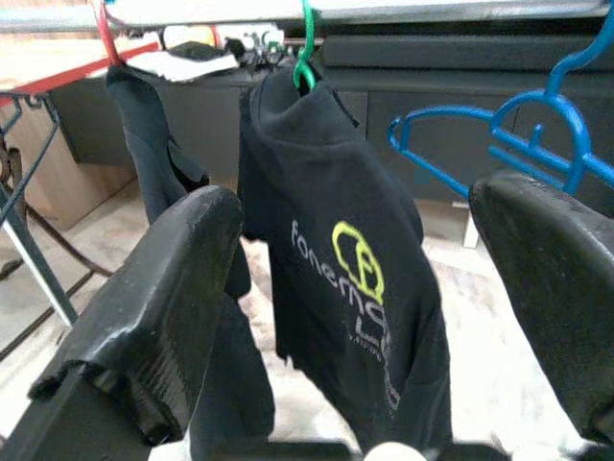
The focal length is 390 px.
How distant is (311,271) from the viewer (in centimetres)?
40.7

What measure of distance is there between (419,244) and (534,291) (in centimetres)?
17.9

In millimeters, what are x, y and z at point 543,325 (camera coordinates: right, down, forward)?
(48, 20, 79)

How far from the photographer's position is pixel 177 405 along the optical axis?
0.07m

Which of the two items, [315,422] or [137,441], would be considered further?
[315,422]

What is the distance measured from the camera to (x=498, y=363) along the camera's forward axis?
961 millimetres

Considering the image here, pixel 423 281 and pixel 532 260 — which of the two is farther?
pixel 423 281

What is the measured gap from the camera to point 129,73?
0.34 m

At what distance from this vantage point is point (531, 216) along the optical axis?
3.11 inches

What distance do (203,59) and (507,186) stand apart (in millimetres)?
1229

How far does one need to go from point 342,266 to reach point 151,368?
0.28m

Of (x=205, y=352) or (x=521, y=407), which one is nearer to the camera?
(x=205, y=352)

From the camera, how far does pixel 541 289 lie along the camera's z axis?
78 millimetres

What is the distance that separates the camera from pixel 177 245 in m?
0.07

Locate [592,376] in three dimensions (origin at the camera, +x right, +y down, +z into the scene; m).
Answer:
(0.049, 0.026, 0.066)

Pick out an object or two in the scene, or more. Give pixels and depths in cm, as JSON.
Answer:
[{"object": "printed shirt", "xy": [336, 250], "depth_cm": 32.9}]

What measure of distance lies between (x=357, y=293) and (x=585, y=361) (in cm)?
27.1

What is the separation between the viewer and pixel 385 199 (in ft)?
0.84
